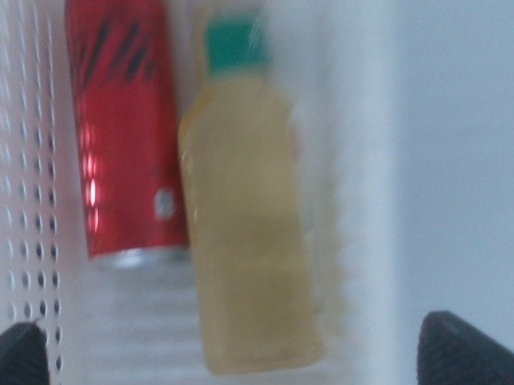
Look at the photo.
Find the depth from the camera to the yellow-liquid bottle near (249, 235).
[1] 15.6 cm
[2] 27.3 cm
[2]
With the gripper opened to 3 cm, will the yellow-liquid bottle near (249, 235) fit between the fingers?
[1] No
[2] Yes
[1]
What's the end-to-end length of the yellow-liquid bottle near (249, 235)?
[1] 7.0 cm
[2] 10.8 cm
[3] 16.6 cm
[3]
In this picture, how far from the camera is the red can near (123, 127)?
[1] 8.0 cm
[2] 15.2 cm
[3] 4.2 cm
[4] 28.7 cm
[4]
